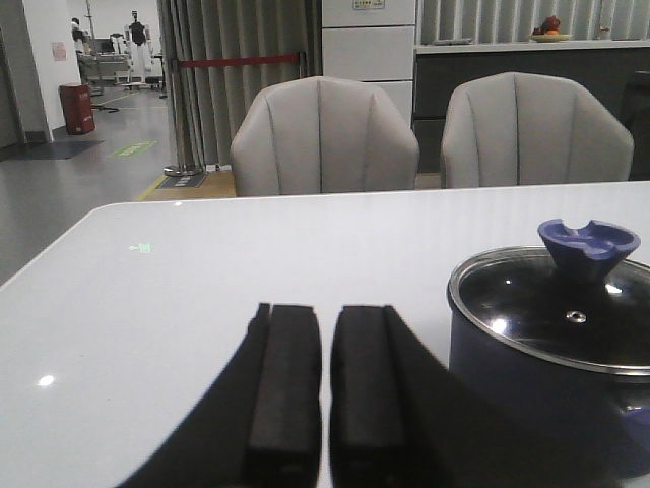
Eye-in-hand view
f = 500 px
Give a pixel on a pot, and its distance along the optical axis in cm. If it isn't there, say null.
(x=527, y=381), 30.2 cm
